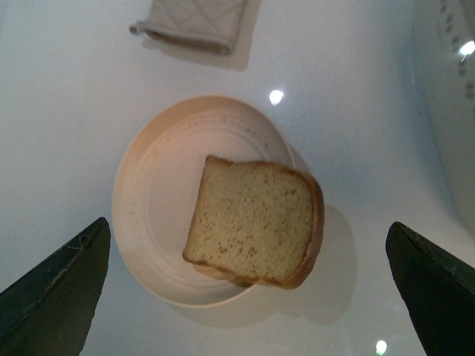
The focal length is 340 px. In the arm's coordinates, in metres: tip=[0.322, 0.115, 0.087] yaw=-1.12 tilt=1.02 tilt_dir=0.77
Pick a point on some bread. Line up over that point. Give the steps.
Bread: pixel (256, 227)
Where the gripper would land: (348, 284)
Gap right in the image ≈ -0.065 m
Gap up in the image ≈ 0.046 m
Image right, in the arm's axes = (cos(yaw), sin(yaw)) = (cos(-1.12), sin(-1.12)) = (0.436, -0.900)
Image up, in the arm's axes = (-sin(yaw), cos(yaw)) = (0.900, 0.436)
Move = gap right × image right + gap up × image up = -0.065 × (0.436, -0.900) + 0.046 × (0.900, 0.436) = (0.013, 0.079) m
New position = tip + move = (0.322, 0.115) + (0.013, 0.079) = (0.335, 0.194) m
Distance to move = √(0.013² + 0.079²) = 0.080 m
Already lined up (within 0.02 m)? 0.080 ≥ 0.02, so no
